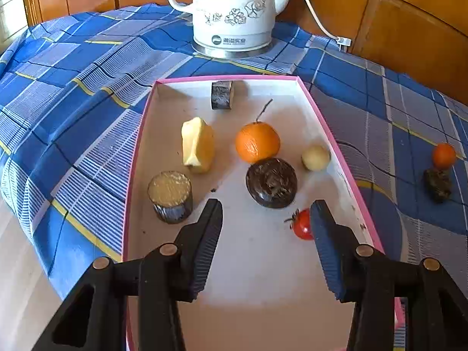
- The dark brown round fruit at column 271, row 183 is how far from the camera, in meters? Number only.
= 0.187
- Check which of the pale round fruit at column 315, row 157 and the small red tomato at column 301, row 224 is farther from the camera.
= pale round fruit
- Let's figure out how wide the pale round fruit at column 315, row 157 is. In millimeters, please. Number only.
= 29
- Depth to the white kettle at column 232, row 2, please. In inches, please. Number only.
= 12.1
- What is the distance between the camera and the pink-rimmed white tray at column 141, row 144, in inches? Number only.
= 7.9
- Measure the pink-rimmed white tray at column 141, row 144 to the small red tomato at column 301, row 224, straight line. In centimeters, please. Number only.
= 16.0
